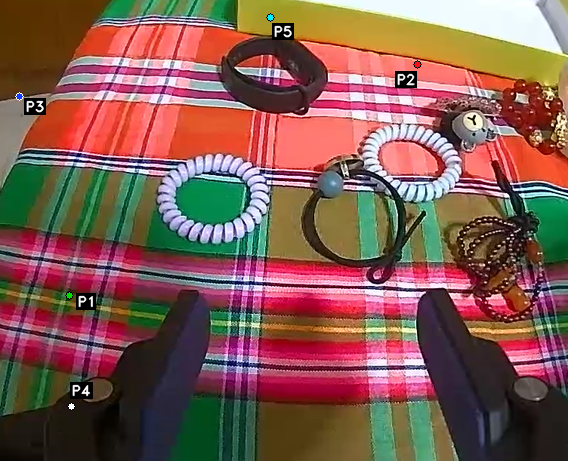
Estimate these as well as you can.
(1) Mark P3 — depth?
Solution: Around 96.2 centimeters.
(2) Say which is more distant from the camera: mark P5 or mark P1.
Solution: Mark P5.
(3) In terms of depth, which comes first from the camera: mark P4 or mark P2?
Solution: Mark P4.
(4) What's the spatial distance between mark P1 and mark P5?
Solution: Around 21.7 centimeters.
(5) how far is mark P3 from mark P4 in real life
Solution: Around 112.9 centimeters.
